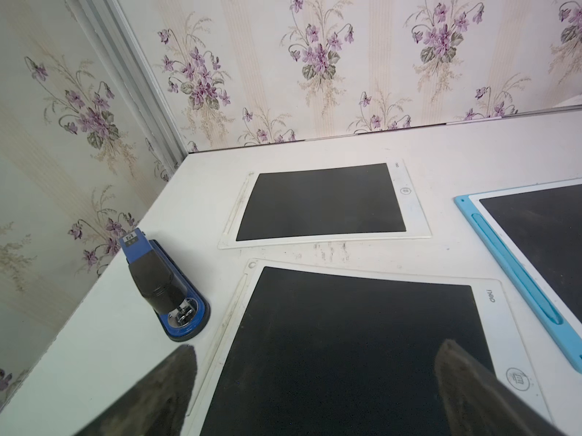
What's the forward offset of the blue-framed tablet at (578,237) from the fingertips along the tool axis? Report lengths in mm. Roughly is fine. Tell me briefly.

144 millimeters in the pointing direction.

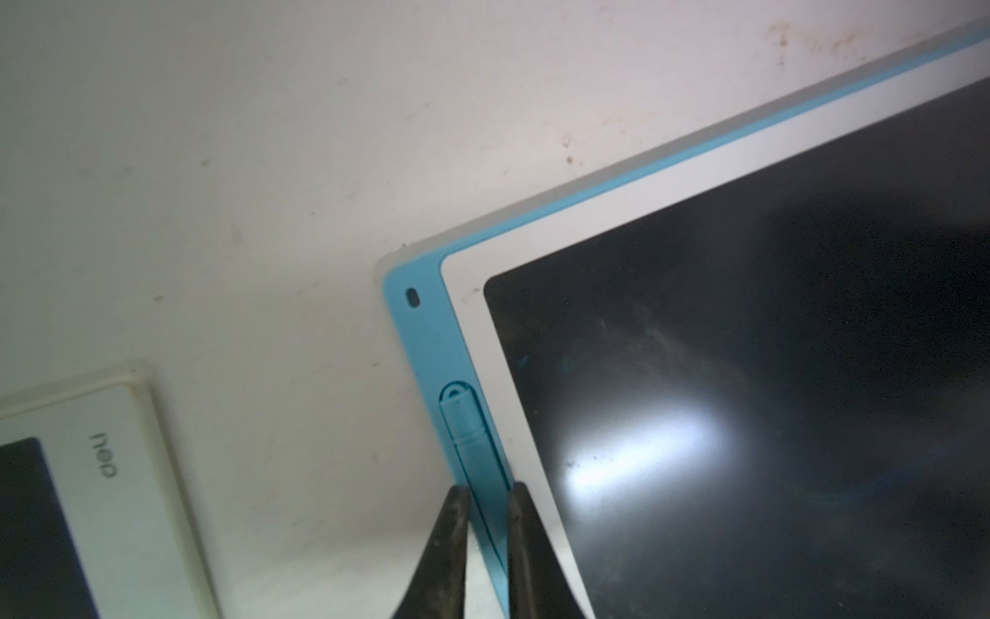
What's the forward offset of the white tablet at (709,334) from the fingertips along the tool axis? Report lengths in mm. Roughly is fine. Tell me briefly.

17 millimeters in the pointing direction.

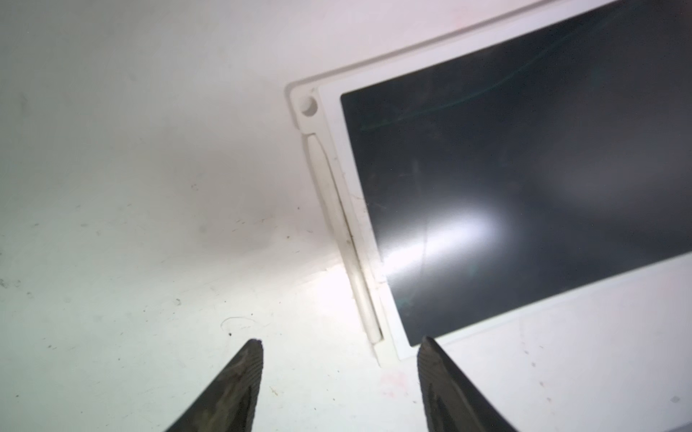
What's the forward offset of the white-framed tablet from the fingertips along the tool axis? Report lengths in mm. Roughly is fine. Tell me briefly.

65 millimeters in the pointing direction.

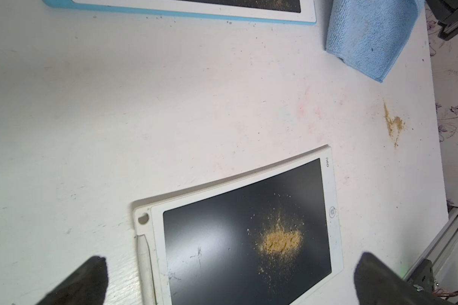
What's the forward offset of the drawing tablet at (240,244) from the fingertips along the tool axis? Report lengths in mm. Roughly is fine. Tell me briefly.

108 millimeters in the pointing direction.

